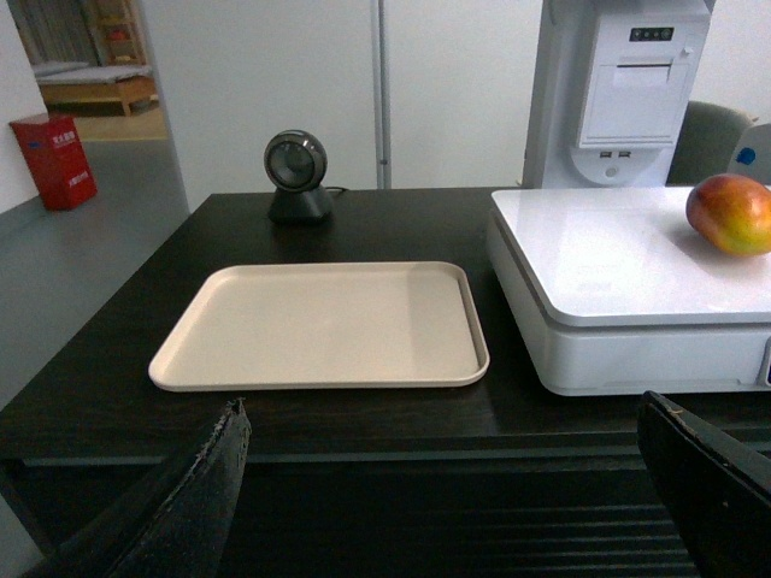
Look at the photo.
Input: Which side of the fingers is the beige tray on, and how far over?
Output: The left-right offset of the beige tray with respect to the end effector is 73 millimetres left.
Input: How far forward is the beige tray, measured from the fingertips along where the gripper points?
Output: Looking down the gripper's axis, the fingertips are behind the beige tray by 337 millimetres.
